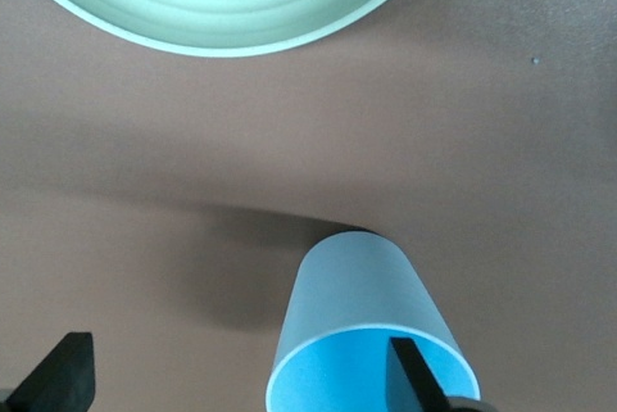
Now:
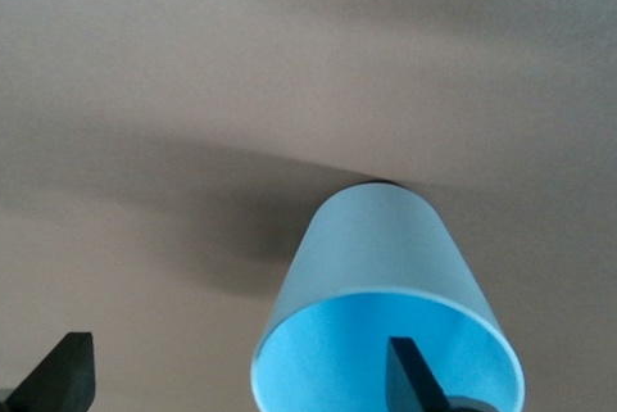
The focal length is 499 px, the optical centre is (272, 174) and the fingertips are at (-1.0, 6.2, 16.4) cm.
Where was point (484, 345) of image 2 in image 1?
[447, 364]
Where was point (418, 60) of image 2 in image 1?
[386, 133]
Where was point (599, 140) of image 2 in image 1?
[529, 191]
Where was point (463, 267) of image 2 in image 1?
[429, 301]
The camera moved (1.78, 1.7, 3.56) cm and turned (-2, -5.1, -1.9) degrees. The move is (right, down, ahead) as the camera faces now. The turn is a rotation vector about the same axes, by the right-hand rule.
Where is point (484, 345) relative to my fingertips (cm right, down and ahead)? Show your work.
Match in image 1: (447, 364)
Lens distortion: small
With the camera's turn undone = (447, 364) rotated by (2, 5.1, 1.9) degrees = (490, 357)
Shift in y = 357 - 345 = 12 px
Pixels from centre = 357 - 174 = 183 px
Depth = (focal length * move down - pixels from centre * move ahead) / shift = (499 * 1.7 - 183 * 3.56) / 12 = (848.3 - 651.48) / 12 = 196.82 / 12 = 16.4 cm
Right of the camera = (x - centre x) * depth / focal length = (484 - 272) * 16.4 / 499 = 7.0 cm
Down from the camera = (y - centre y) * depth / focal length = (345 - 174) * 16.4 / 499 = 5.6 cm
Offset = (right, down, depth) - fingertips = (7.0, 5.6, 16.4) - (-1.0, 6.2, 16.4) = (8.0, -0.6, 0.0) cm
Between the fingers? no
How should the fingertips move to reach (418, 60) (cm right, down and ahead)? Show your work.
Match in image 1: (386, 133)
Lens distortion: small
With the camera's turn undone = (386, 133) rotated by (2, 5.1, 1.9) degrees = (436, 119)
Shift in y = 119 - 60 = 59 px
Pixels from centre = 119 - 174 = -55 px
Depth = (focal length * move down - pixels from centre * move ahead) / shift = (499 * 1.7 - (-55) * 3.56) / 59 = (848.3 - (-195.8)) / 59 = 1044.1 / 59 = 17.7 cm
Right of the camera = (x - centre x) * depth / focal length = (418 - 272) * 17.7 / 499 = 5.2 cm
Down from the camera = (y - centre y) * depth / focal length = (60 - 174) * 17.7 / 499 = -4.0 cm
Offset = (right, down, depth) - fingertips = (5.2, -4.0, 17.7) - (-1.0, 6.2, 16.4) = (6.2, -10.2, 1.3) cm
Between the fingers? no
